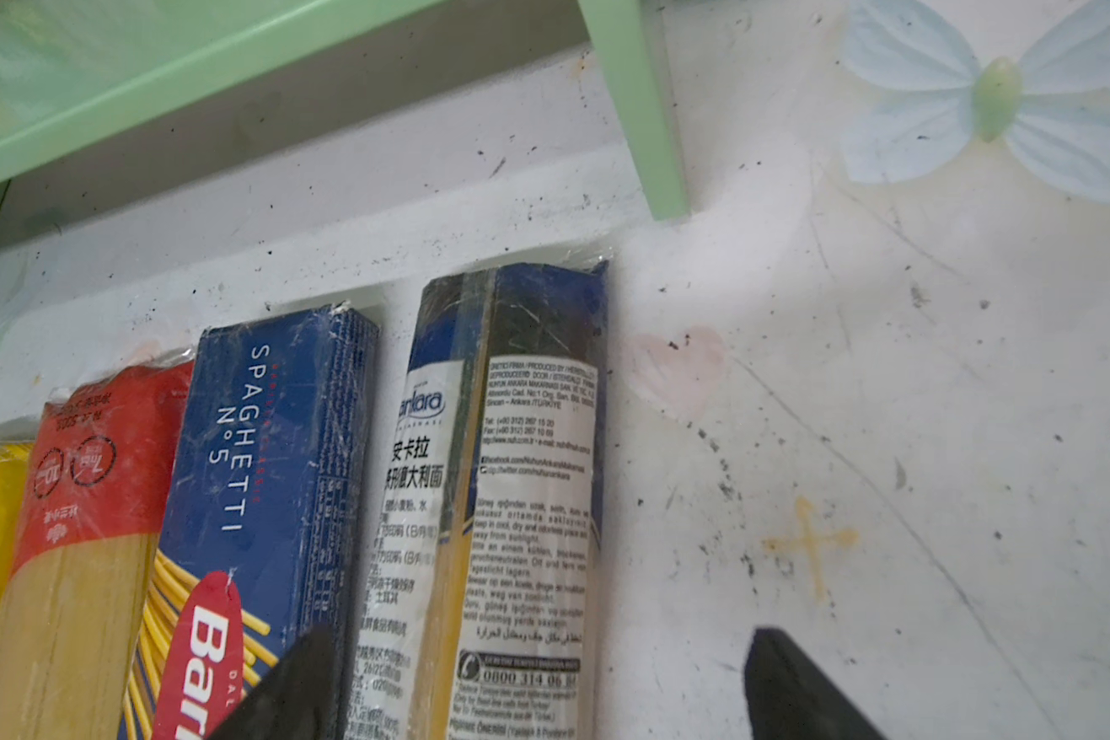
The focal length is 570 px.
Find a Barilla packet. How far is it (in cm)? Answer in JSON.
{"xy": [255, 549], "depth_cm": 19.9}
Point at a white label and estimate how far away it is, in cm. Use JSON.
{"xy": [418, 458], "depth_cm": 19.0}
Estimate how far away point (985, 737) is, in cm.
13.9
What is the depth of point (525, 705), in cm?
15.1
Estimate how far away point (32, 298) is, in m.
0.36
